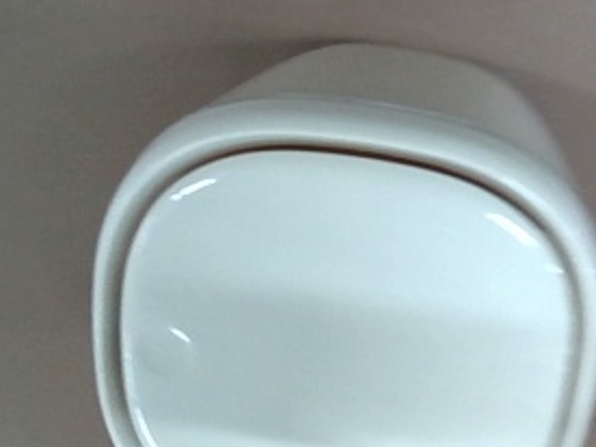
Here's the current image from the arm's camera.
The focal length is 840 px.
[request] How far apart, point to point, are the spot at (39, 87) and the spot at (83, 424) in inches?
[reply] 6.3
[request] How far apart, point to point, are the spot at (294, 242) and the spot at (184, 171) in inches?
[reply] 1.2
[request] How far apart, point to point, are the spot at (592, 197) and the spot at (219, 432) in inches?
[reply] 7.1
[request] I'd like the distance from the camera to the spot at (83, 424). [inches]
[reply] 16.3
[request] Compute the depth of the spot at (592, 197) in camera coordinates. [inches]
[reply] 12.7
